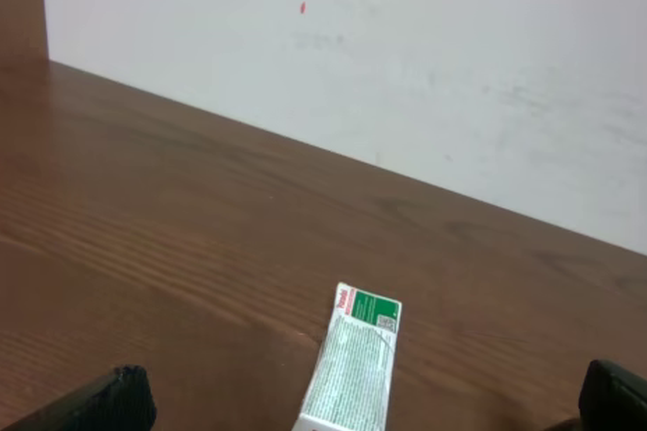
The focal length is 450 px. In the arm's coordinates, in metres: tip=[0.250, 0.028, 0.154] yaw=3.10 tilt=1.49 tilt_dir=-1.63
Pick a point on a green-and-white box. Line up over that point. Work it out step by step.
Green-and-white box: at (342, 421)
Going straight down, the gripper lands: below the picture
Offset right in the picture ~ 0.032 m
Offset up in the picture ~ 0.093 m
Picture right, in the arm's axes = (cos(yaw), sin(yaw)) = (cos(3.10), sin(3.10)) = (-0.999, 0.042)
Picture up, in the arm's axes = (-sin(yaw), cos(yaw)) = (-0.042, -0.999)
Move = offset right * picture right + offset up * picture up = 0.032 * (-0.999, 0.042) + 0.093 * (-0.042, -0.999) = (-0.036, -0.092) m
Target = tip + move = (0.250, 0.028) + (-0.036, -0.092) = (0.214, -0.064) m
Distance to move = sqrt((-0.036)**2 + (-0.092)**2) = 0.099 m
Lined up to begin with (within 0.02 m)? 0.099 >= 0.02, so no
